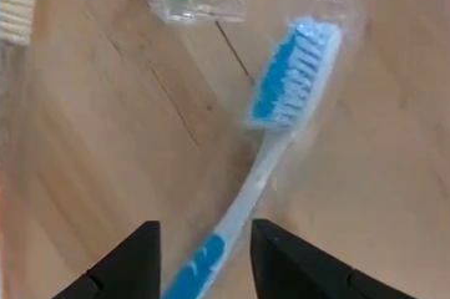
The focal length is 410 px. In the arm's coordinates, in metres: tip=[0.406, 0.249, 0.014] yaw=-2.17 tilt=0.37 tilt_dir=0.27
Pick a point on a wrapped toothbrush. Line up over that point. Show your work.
Wrapped toothbrush: pixel (228, 232)
Spot straight below the gripper: (222, 230)
Gap right in the picture ≈ 0.001 m
Gap up in the picture ≈ 0.000 m
Picture right, in the arm's axes = (cos(yaw), sin(yaw)) = (cos(-2.17), sin(-2.17)) = (-0.564, -0.826)
Picture up, in the arm's axes = (-sin(yaw), cos(yaw)) = (0.826, -0.564)
Move = gap right × picture right + gap up × picture up = 0.001 × (-0.564, -0.826) + 0.000 × (0.826, -0.564) = (-0.001, -0.001) m
Goal = tip + move = (0.406, 0.249) + (-0.001, -0.001) = (0.405, 0.248) m
Length of the move = √((-0.001)² + (-0.001)²) = 0.001 m
Lined up to begin with (within 0.02 m)? 0.001 < 0.02, so yes
